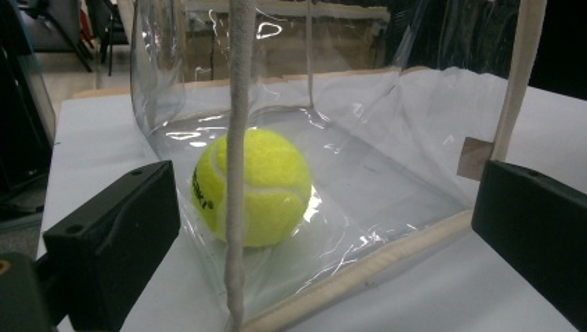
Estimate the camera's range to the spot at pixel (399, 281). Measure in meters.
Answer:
Close to 0.176 meters.
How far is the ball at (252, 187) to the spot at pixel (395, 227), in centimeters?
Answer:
Somewhere around 11.7 centimeters.
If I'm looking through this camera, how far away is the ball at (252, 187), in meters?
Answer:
About 0.160 meters from the camera.
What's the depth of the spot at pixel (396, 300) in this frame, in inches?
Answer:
Around 6.5 inches.
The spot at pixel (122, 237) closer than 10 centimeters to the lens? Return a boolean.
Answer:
true
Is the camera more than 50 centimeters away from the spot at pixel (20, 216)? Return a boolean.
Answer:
true
